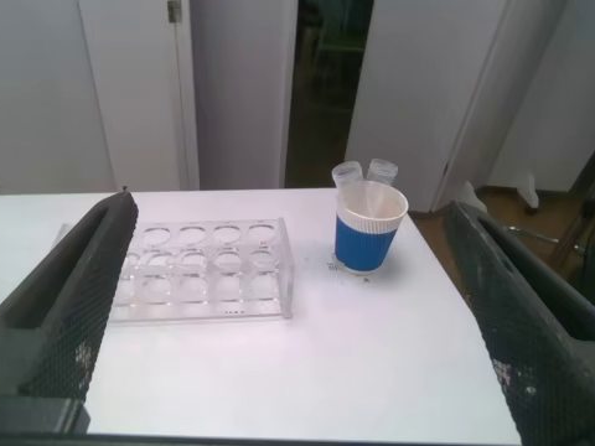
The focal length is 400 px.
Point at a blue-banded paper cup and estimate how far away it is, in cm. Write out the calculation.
Pixel: (371, 203)
Edge pixels: (368, 272), (373, 182)
Size in pixels = √((373 − 368)² + (272 − 182)²) = 90 px
Physical size ≈ 10.4 cm
Distance = focal length × physical size ÷ size in pixels = 400 × 10.4 ÷ 90 = 46.2 cm
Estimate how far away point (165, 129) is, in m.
1.04
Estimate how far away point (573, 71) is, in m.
1.53
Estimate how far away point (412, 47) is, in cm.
132.8
